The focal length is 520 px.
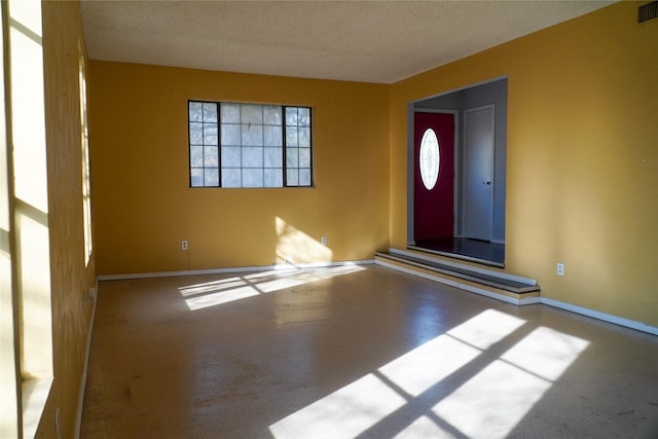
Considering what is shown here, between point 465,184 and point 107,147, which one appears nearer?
point 107,147

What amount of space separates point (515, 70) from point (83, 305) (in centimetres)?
452

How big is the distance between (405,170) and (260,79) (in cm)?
237

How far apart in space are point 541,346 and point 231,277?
3.92m

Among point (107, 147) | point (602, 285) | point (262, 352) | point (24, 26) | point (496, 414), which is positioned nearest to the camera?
point (24, 26)

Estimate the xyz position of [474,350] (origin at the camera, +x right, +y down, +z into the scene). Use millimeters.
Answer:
(1022, 917, 3619)

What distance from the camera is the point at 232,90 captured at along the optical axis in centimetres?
669

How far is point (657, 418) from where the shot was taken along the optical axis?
2.55 m

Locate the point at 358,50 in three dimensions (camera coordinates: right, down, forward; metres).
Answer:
(0.33, -1.88, 5.74)

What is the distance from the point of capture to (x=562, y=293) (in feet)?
15.8

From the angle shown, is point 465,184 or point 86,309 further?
point 465,184

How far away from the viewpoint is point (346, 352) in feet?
11.8

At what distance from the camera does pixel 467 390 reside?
2.91 meters

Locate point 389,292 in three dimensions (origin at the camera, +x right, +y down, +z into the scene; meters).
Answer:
(0.65, 0.79, 5.57)

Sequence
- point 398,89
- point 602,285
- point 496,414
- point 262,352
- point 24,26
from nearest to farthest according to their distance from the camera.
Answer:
point 24,26
point 496,414
point 262,352
point 602,285
point 398,89

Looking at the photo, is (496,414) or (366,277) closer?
(496,414)

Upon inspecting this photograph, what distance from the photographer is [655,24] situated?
3955 mm

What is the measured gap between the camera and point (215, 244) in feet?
22.0

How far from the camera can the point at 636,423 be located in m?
2.51

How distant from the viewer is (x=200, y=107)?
6621 mm

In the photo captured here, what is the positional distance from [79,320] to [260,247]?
12.8 feet

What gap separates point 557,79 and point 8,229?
15.7ft

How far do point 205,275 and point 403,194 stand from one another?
9.80 ft
